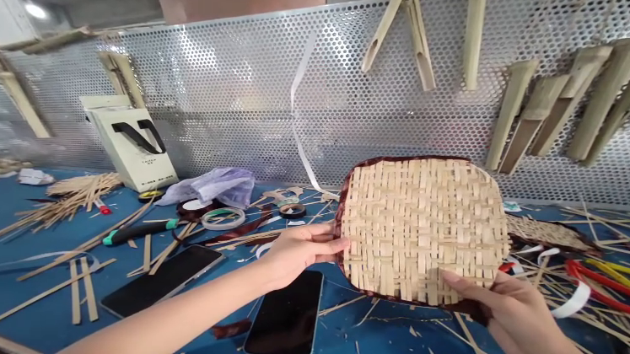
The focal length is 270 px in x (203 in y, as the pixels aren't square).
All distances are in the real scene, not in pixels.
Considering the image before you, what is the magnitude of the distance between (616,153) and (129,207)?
3.545 feet

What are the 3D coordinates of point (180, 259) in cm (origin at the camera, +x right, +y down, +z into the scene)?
(-22.6, 18.3, 42.1)

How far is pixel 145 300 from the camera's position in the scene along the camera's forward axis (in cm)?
33.7

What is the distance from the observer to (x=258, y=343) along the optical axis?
1.018ft

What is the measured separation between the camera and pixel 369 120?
63.0 centimetres

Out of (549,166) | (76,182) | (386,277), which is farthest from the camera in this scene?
(76,182)

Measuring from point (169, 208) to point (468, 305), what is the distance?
0.652 meters

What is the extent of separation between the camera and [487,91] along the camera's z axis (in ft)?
1.806

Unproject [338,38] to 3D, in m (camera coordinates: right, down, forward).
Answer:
(0.045, -0.360, 0.570)

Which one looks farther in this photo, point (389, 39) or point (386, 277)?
point (389, 39)

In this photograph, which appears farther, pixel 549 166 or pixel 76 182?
pixel 76 182

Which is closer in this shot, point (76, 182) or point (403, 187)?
point (403, 187)

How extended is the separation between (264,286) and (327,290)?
0.131m

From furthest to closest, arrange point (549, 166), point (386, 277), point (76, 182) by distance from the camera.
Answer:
point (76, 182), point (549, 166), point (386, 277)

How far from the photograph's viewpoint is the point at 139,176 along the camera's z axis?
0.729 meters

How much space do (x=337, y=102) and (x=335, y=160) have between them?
17.9 cm

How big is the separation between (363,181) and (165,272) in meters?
0.353

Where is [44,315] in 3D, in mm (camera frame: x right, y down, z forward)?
(-362, 247, 318)

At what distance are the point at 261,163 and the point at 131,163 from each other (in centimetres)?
34.7

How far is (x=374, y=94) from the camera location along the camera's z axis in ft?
1.994

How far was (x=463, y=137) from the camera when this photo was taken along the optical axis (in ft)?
1.933

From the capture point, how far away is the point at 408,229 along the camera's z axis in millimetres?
302

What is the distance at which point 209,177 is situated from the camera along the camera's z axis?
2.102ft
